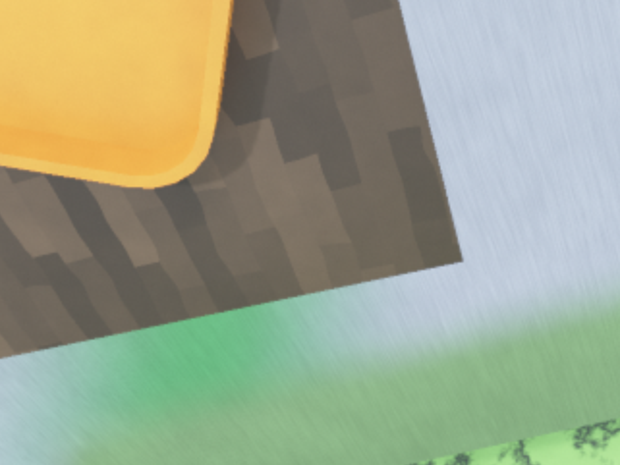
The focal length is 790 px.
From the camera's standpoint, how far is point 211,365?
1.737 feet

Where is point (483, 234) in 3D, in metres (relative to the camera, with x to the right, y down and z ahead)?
(0.099, 0.001, 0.454)

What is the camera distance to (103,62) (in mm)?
391

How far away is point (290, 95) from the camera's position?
15.84 inches

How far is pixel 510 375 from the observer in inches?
20.71

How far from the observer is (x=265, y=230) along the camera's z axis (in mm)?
456

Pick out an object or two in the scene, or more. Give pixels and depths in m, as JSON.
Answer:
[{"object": "tray", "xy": [18, 29], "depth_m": 0.381}]

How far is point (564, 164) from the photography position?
424mm

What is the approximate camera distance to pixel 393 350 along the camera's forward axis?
51.5cm

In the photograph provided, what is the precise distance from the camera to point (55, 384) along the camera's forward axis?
0.547 m
